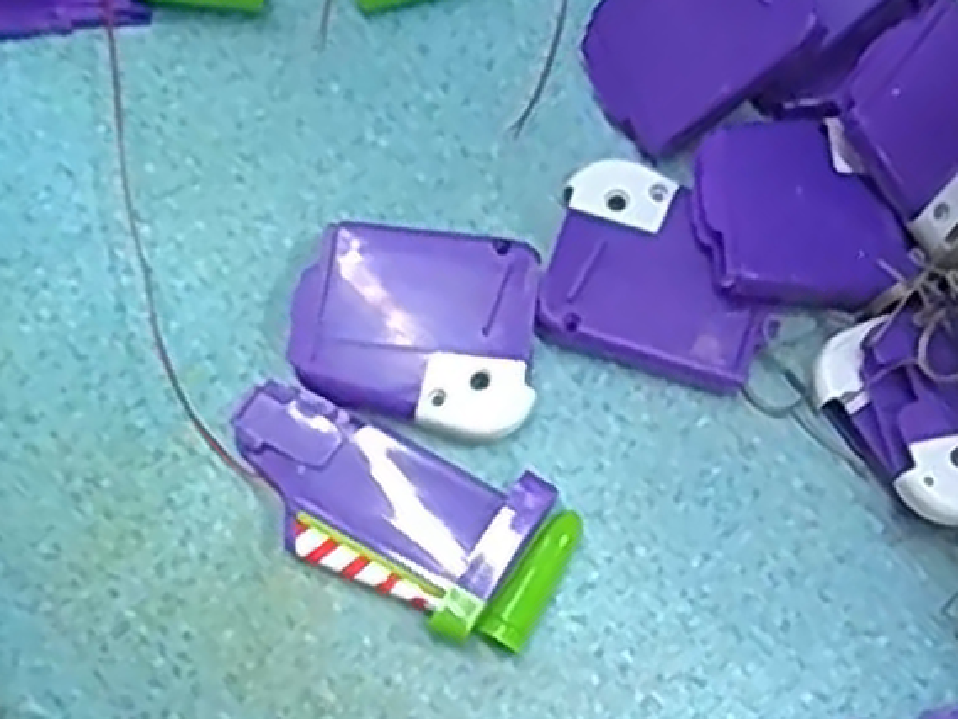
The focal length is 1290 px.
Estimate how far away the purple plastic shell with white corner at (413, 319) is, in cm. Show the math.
Edge pixels: (288, 336), (534, 335)
Actual span: about 6.3 cm
Apparent span = sqrt((534 - 288)^2 + (336 - 335)^2) = 246 px
Distance from the camera = focal length * actual span / apparent span = 1290 * 6.3 / 246 = 33.0 cm
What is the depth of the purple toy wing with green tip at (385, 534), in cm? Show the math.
Edge pixels: (230, 422), (574, 552)
Actual span: about 9.1 cm
Apparent span = sqrt((574 - 230)^2 + (552 - 422)^2) = 368 px
Distance from the camera = focal length * actual span / apparent span = 1290 * 9.1 / 368 = 31.9 cm
